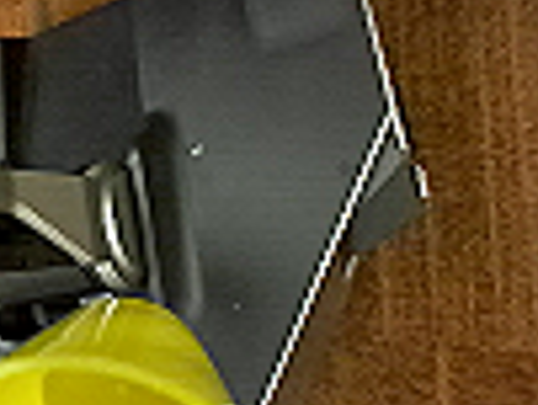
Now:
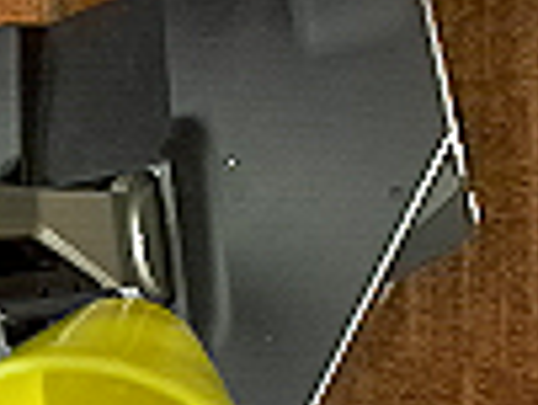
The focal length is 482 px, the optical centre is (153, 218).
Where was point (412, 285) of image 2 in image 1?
[382, 270]
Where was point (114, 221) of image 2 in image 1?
[87, 202]
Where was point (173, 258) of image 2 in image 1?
[146, 240]
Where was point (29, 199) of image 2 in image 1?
[4, 179]
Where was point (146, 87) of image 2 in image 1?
[120, 90]
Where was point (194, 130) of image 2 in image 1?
[162, 124]
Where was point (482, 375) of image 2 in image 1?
[454, 354]
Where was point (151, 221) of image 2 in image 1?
[124, 206]
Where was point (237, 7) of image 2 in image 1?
[198, 12]
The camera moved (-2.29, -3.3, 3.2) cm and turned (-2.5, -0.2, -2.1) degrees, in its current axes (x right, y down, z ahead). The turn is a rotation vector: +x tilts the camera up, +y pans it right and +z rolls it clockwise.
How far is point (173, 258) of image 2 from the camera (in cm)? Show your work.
Match in image 1: (146, 240)
Lens distortion: small
With the camera's turn undone = (146, 240) rotated by (2.5, 0.2, 2.1) degrees = (147, 219)
Disparity in y = 219 - 258 = -39 px
Pixels from centre = 219 - 218 = 1 px
Depth = (focal length * move down - pixels from centre * move ahead) / disparity = (482 * (-3.3) - 1 * 3.2) / (-39) = (-1590.6 - 3.2) / (-39) = -1593.8 / (-39) = 40.9 cm
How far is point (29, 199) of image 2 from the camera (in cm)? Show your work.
Match in image 1: (4, 179)
Lens distortion: small
With the camera's turn undone = (4, 179) rotated by (2.5, 0.2, 2.1) degrees = (7, 152)
Disparity in y = 152 - 199 = -47 px
Pixels from centre = 152 - 218 = -66 px
Depth = (focal length * move down - pixels from centre * move ahead) / disparity = (482 * (-3.3) - (-66) * 3.2) / (-47) = (-1590.6 - (-211.2)) / (-47) = -1379.4 / (-47) = 29.3 cm
